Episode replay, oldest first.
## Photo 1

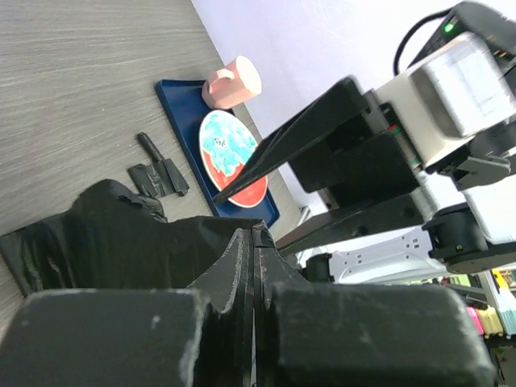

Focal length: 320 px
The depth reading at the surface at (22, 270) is 32.4 centimetres.
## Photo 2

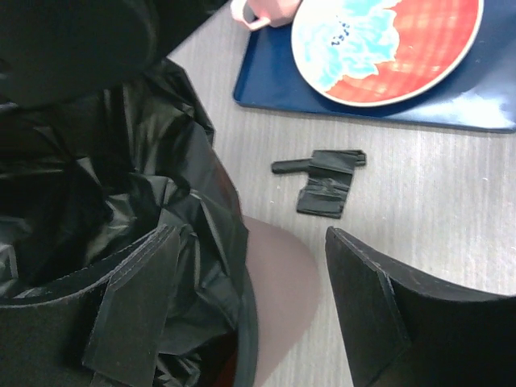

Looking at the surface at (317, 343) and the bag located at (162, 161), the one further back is the surface at (317, 343).
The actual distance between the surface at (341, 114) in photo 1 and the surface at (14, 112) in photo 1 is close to 38.2 centimetres.
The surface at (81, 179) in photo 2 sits 19.1 centimetres from the camera.
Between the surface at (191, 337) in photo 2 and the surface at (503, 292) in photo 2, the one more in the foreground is the surface at (191, 337) in photo 2.
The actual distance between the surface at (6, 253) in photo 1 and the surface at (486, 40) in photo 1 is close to 44.1 centimetres.
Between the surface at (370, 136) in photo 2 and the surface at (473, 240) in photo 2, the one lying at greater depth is the surface at (370, 136) in photo 2.
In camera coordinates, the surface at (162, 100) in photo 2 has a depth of 18.3 centimetres.
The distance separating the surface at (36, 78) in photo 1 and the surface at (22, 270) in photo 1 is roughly 24.3 centimetres.
